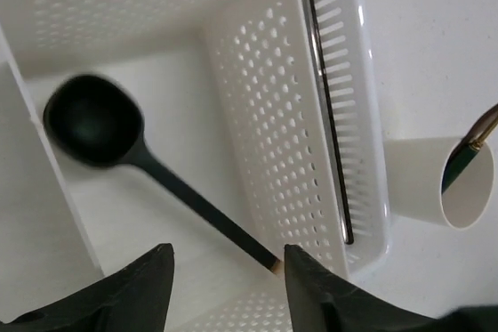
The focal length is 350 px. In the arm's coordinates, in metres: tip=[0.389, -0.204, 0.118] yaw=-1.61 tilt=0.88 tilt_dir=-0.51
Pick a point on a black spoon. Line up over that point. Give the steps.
Black spoon: at (92, 119)
Going straight down, the gripper lands at: (162, 221)
Gap right in the image ≈ -0.043 m
Gap up in the image ≈ 0.063 m
Image right, in the arm's axes = (cos(yaw), sin(yaw)) = (cos(-1.61), sin(-1.61)) = (-0.039, -0.999)
Image up, in the arm's axes = (-sin(yaw), cos(yaw)) = (0.999, -0.039)
Move = gap right * image right + gap up * image up = -0.043 * (-0.039, -0.999) + 0.063 * (0.999, -0.039) = (0.065, 0.040) m
Target = tip + move = (0.389, -0.204) + (0.065, 0.040) = (0.454, -0.164) m
Length of the move = sqrt(0.065^2 + 0.040^2) = 0.076 m
Lined up before moving (within 0.02 m)? 0.076 >= 0.02, so no
